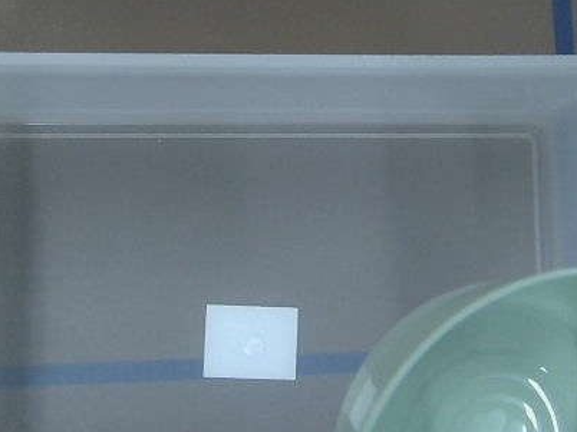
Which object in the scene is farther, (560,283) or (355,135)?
(355,135)

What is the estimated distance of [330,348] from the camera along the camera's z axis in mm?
334

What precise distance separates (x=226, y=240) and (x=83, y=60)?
4.99 inches

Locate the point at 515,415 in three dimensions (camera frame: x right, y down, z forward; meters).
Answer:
(0.076, 0.066, 0.227)

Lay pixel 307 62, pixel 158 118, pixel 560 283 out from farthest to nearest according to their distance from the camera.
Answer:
pixel 158 118
pixel 307 62
pixel 560 283

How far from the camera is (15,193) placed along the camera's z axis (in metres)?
0.33

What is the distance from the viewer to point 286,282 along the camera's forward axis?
0.33m

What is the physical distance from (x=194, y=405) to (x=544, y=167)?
0.21m

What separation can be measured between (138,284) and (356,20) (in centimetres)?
17.2

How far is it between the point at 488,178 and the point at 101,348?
20.9 cm

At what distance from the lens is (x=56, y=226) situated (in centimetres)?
32.9

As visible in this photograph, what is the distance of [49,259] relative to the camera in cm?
32.9

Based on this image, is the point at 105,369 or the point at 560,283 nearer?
the point at 560,283

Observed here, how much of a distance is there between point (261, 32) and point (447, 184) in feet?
0.40

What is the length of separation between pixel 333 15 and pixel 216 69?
0.12 meters

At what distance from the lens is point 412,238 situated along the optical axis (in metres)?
0.34

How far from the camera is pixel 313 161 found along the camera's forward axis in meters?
0.33

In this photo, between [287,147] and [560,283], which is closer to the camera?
[560,283]

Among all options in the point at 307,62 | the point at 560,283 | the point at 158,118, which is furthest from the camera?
the point at 158,118

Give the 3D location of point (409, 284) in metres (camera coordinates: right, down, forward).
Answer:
(0.061, 0.034, 0.336)

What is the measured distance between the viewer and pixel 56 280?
0.33 meters

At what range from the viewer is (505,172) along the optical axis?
13.29 inches

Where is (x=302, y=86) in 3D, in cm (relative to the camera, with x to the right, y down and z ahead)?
(0.5, -5.1, 26.3)
